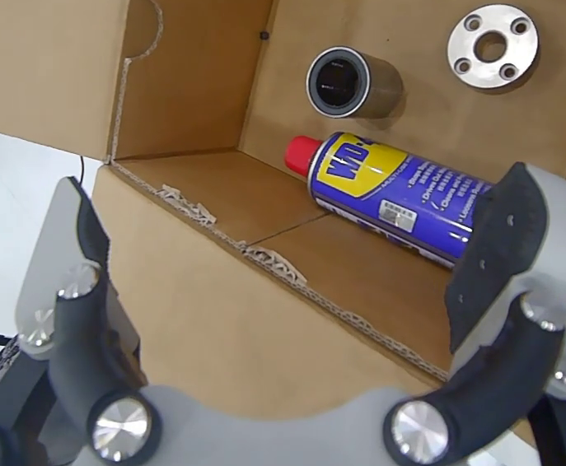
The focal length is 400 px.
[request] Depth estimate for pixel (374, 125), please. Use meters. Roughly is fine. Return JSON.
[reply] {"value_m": 0.33}
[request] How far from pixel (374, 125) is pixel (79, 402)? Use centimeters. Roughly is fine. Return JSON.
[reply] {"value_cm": 31}
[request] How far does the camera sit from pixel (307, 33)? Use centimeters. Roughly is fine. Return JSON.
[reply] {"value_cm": 35}
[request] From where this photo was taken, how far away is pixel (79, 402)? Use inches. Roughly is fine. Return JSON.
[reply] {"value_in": 3}
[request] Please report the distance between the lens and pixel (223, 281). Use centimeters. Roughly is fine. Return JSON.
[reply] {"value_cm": 25}
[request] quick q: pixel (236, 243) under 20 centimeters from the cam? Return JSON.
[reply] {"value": false}
